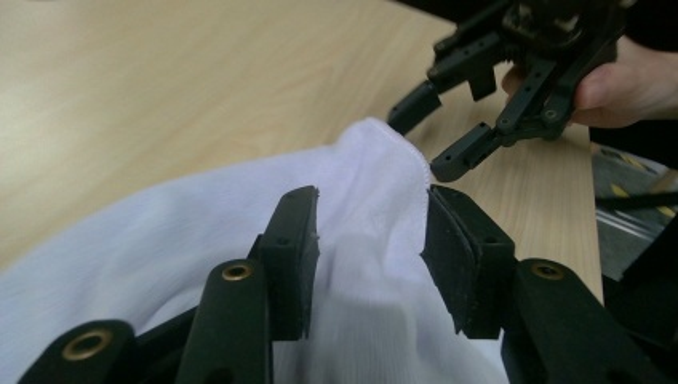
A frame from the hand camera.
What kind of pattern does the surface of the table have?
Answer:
A wood grain
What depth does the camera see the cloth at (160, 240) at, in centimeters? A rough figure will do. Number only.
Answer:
17
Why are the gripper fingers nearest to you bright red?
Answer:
They aren't red; they're black
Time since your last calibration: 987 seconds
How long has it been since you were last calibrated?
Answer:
It has been 987 seconds since my last calibration.
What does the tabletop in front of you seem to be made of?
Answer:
Light wood or wood laminate
